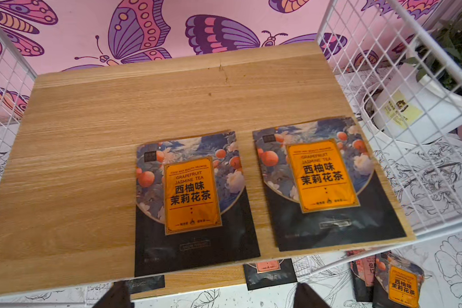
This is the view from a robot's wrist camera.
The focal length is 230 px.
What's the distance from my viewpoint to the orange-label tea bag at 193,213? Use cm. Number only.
15.5
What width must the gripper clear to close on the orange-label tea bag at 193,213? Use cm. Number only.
3.7
